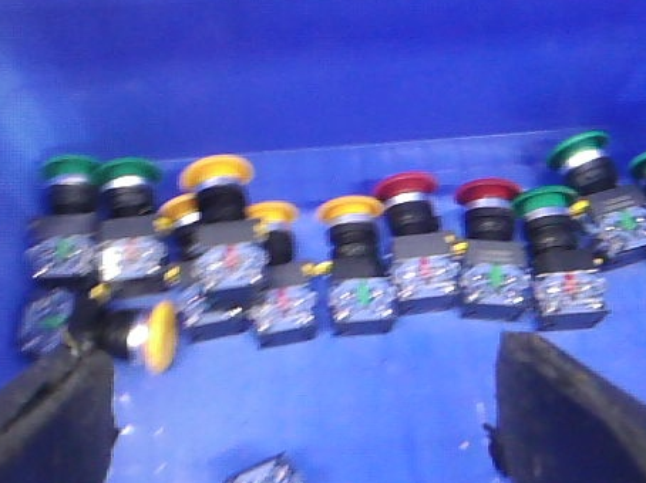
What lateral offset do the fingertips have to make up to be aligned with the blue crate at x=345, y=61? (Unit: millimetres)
Close to 30 millimetres to the right.
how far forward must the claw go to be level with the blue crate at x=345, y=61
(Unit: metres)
Roughly 0.290 metres.
